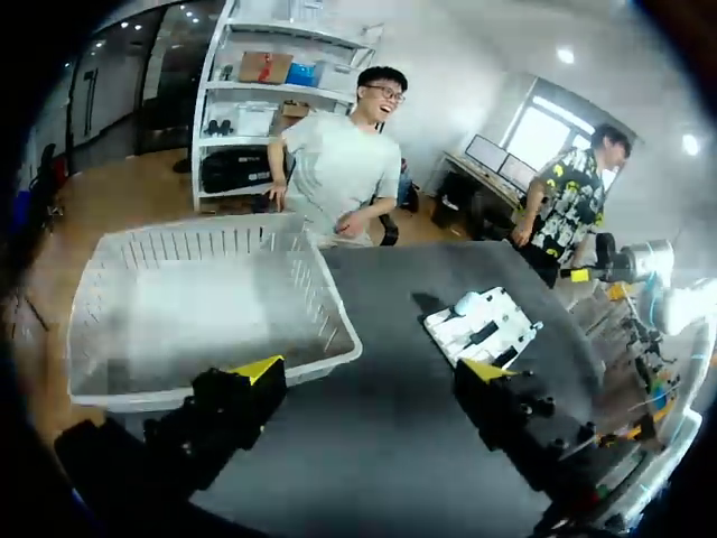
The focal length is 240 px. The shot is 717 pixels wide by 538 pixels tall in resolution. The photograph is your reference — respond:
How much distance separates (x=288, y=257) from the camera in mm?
363

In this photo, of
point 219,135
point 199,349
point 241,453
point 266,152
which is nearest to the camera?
point 241,453

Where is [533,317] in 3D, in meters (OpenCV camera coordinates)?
(0.440, 0.117, 0.510)

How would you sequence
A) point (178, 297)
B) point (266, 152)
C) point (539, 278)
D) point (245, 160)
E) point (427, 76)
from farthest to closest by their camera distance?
point (427, 76) → point (266, 152) → point (245, 160) → point (539, 278) → point (178, 297)

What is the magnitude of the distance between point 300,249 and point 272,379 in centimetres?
25.8

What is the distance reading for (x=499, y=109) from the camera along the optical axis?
7.468 ft

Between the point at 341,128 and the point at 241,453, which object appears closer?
the point at 241,453

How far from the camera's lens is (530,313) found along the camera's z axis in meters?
0.518

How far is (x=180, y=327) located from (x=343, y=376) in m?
0.222

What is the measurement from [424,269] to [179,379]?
0.468 metres

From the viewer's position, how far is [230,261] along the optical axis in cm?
32.9

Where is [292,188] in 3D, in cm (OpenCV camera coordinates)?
(-26.8, -30.1, 76.6)

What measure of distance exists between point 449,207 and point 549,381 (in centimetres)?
218.1

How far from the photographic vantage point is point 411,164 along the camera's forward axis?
257.5cm

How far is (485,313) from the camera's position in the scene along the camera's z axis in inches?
17.30

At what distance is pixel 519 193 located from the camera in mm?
2120

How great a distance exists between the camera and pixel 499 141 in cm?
248.1

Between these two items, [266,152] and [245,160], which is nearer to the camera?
[245,160]

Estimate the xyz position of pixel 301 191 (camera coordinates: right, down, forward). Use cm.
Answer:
(-23.3, -28.8, 76.1)

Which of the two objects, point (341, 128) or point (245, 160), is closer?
point (341, 128)

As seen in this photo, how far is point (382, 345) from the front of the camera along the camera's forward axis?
0.321 metres

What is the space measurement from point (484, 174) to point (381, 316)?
2.609 metres

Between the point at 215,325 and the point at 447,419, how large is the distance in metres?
0.329
